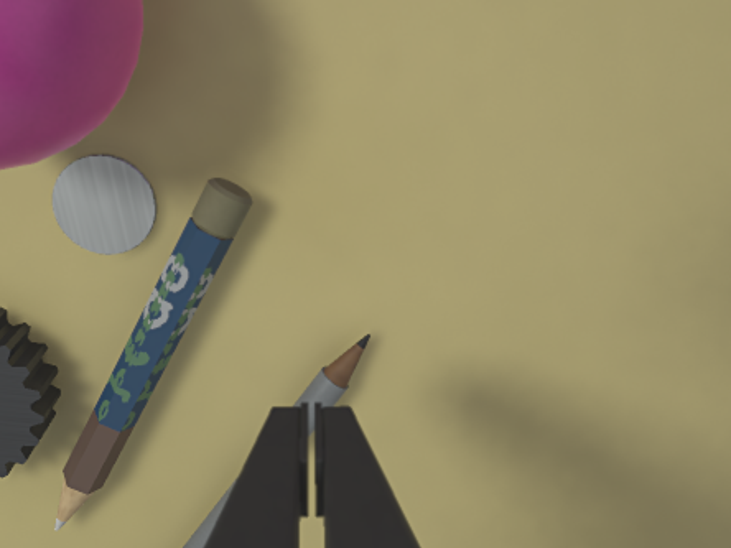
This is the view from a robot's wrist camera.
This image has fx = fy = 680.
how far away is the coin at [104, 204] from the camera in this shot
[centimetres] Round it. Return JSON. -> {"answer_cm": 15}
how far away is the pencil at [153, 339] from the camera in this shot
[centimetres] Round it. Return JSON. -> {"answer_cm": 15}
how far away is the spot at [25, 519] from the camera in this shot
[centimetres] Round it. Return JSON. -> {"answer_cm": 18}
